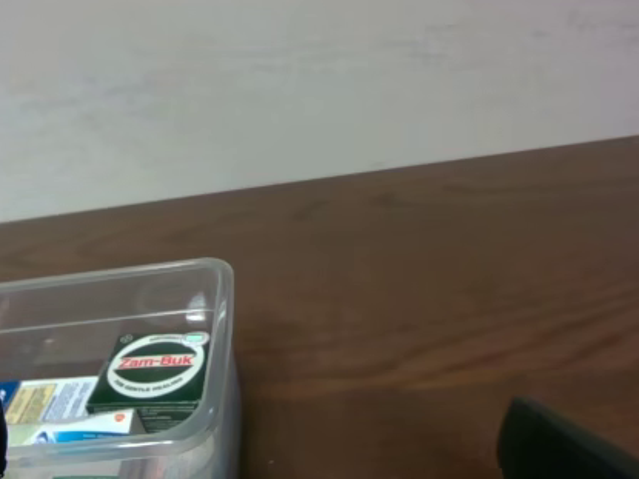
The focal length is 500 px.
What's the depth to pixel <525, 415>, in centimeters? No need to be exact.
~9 centimeters
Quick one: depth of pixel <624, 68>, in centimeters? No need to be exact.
~59 centimeters
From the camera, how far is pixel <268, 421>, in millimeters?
~304 millimeters
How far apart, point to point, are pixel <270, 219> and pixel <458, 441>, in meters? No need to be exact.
~0.31 meters
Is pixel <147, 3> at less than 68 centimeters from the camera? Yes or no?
yes
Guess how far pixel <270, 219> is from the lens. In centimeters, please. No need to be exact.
~54 centimeters
